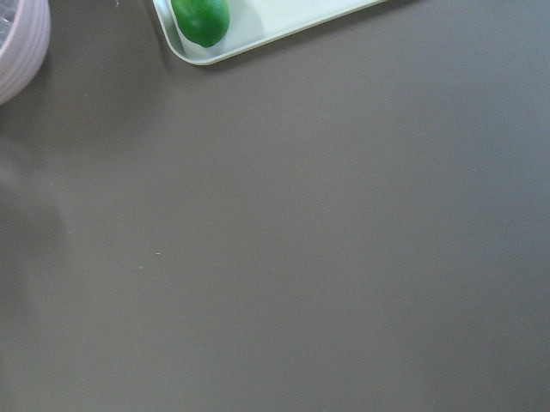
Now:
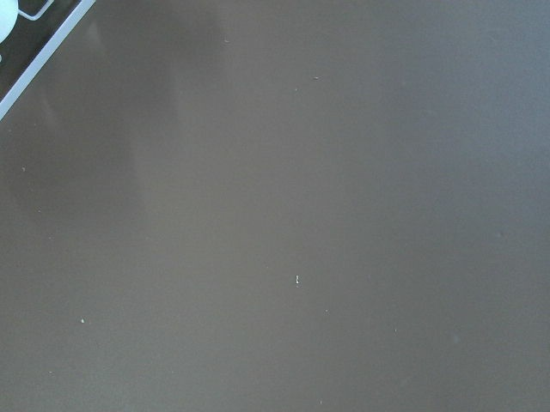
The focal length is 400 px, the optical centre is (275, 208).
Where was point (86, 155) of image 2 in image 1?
out of view
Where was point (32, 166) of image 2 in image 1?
out of view
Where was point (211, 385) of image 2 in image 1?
out of view
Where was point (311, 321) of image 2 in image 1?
out of view
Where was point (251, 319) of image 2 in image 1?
out of view
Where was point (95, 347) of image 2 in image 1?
out of view
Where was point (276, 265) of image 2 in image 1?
out of view
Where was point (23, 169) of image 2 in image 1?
out of view
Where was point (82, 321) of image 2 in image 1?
out of view
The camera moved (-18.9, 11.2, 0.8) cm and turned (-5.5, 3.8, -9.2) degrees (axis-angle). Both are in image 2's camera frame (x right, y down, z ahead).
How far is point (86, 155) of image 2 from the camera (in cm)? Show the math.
Match in image 1: out of view, so can't triangulate
Depth ~ 37.0 cm
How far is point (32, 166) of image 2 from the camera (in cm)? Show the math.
Match in image 1: out of view, so can't triangulate
Depth ~ 36.9 cm
